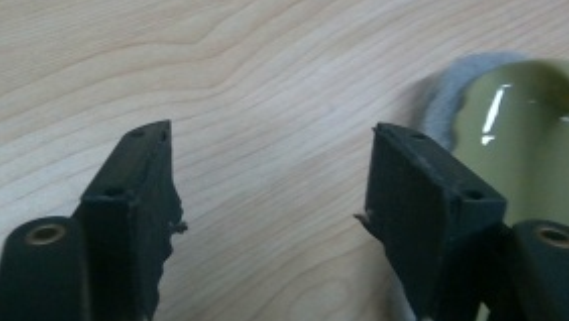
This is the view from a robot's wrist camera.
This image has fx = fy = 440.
Prompt: Where along the depth axis is the point at (146, 239), counting from the camera? Answer in cm.
Response: Maybe 8 centimetres.

Prompt: The point at (426, 7) or the point at (7, 3), farther from camera?
Response: The point at (426, 7) sits farther back.

Prompt: Where along the depth axis is the point at (557, 128), counting from the camera? Answer in cm.
Response: The camera is 15 centimetres from the point at (557, 128).

Prompt: the depth at the point at (188, 91)? Answer in cm.
Response: I'd say 18 centimetres.

Prompt: Range to the point at (150, 5)? Answer in cm.
Response: 20 centimetres or so.

Prompt: What is the depth value of the point at (198, 71)? Answer in cm.
Response: 19 centimetres.

Prompt: Give an estimate of the distance between the point at (557, 128) and the point at (7, 3). Answer in cm.
Response: About 23 centimetres apart.

